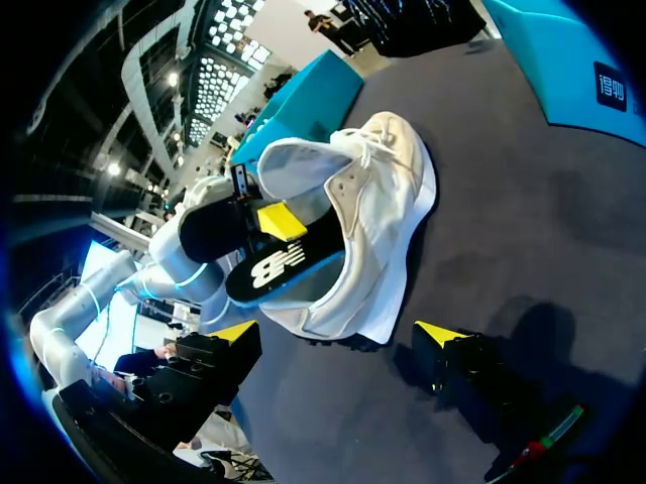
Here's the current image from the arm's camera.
> Which one is deeper in the image, the spot at x=188, y=169 or the spot at x=495, y=211?
spot at x=188, y=169
> Does the spot at x=222, y=127 lie farther from the camera than the shoe at x=373, y=212? True or false?
True
> In this photo, does the spot at x=511, y=166 lie less than 13 inches from the point the shot was taken from? True or false?
True
